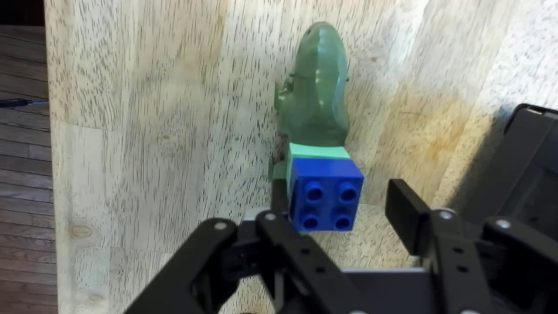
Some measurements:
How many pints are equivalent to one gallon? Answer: Eight pints
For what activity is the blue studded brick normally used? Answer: Building
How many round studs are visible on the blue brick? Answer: There are four round studs on the blue brick.
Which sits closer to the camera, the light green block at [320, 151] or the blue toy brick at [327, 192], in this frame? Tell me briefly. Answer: The blue toy brick is in front.
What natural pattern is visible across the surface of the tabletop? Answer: Grain
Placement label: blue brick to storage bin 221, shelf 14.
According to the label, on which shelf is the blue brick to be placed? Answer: Shelf 14
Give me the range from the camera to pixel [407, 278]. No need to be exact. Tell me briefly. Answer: The camera is 9 centimetres from pixel [407, 278].
